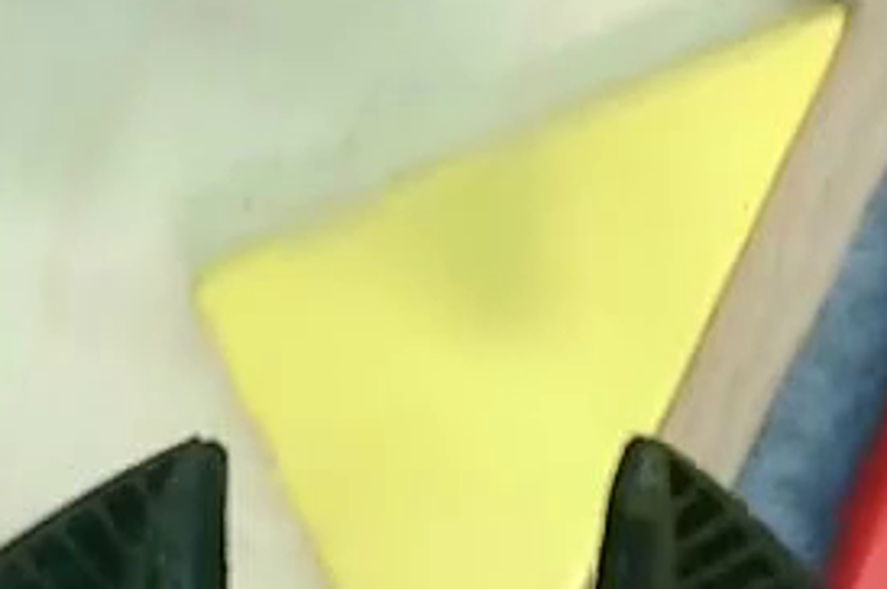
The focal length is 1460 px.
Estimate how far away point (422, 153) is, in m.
0.147
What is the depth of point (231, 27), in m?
0.146
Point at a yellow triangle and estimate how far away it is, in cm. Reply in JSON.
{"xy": [451, 354], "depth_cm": 14.5}
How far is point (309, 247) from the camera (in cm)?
14.3
